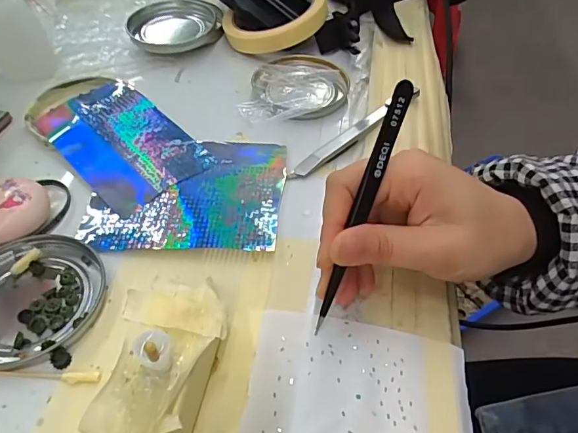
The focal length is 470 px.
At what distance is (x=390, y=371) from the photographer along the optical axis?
0.234 metres

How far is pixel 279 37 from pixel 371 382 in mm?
301

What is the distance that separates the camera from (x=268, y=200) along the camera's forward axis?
12.14 inches

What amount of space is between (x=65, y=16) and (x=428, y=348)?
0.457 metres

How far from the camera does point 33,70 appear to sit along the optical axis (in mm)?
398

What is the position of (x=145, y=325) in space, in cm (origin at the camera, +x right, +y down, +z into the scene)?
(-6.5, 5.0, 21.8)

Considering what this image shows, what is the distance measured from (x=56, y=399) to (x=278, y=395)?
4.14 inches

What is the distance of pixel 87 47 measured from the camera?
0.435 m

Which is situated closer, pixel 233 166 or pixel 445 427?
pixel 445 427

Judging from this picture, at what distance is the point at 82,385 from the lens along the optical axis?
232 mm

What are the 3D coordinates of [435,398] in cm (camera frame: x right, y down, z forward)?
(7.1, 8.9, 22.5)

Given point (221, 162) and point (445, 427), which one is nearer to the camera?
point (445, 427)

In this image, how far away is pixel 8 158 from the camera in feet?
1.117

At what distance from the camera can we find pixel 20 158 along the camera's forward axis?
13.40 inches

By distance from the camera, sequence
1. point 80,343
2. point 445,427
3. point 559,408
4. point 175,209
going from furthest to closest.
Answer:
point 559,408
point 175,209
point 80,343
point 445,427

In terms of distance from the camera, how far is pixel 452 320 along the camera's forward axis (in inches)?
10.03

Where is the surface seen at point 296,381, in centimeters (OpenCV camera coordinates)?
(0.4, 8.1, 23.1)

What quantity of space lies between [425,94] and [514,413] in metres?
0.274

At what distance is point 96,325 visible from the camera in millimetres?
255

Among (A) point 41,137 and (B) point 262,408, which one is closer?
(B) point 262,408

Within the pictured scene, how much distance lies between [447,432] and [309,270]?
110 millimetres

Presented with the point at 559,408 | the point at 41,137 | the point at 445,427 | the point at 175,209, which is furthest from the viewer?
the point at 559,408

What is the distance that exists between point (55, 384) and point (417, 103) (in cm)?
31.0
